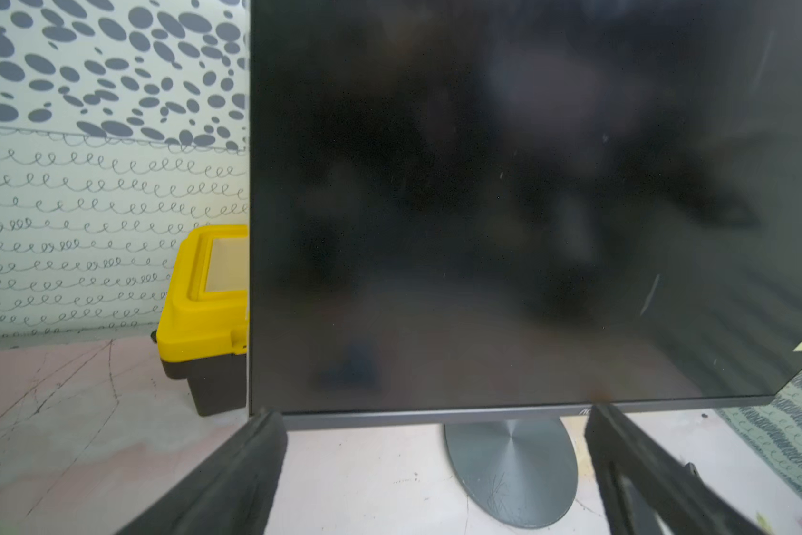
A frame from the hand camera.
(1) Does the yellow box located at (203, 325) lie on the left-hand or right-hand side of the gripper?
Solution: Left
(2) How far in front of the end effector tip, along its axis, is the yellow box?
Solution: 7.3 inches
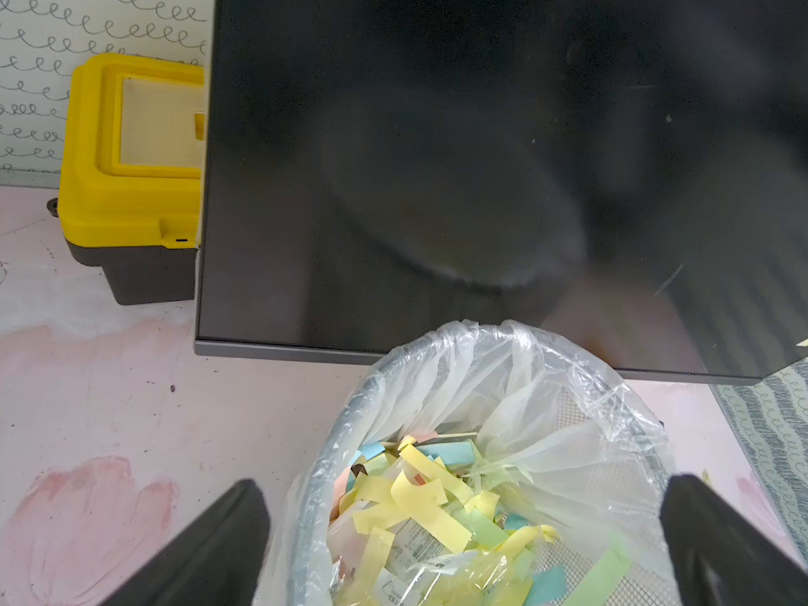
(3) Does the yellow strip located at (412, 498) lie on the left-hand or right-hand side of the gripper?
Solution: Left
(4) How far in front of the end effector tip, along its axis, is the yellow strip located at (412, 498)?
Solution: 6.4 inches
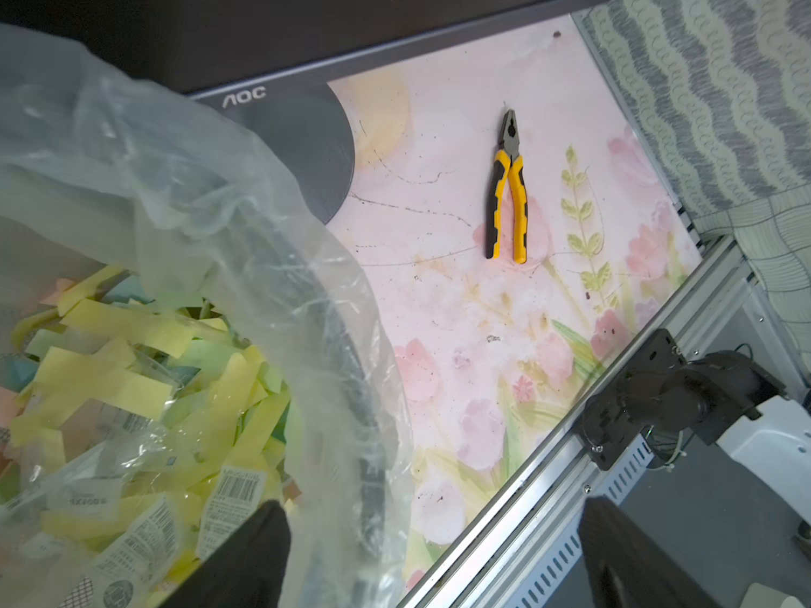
(5) Does the yellow strip located at (153, 330) lie on the left-hand or right-hand side of the gripper?
Solution: Left
(6) How far in front of the end effector tip, along its axis, is the yellow strip located at (153, 330)?
Solution: 5.2 inches
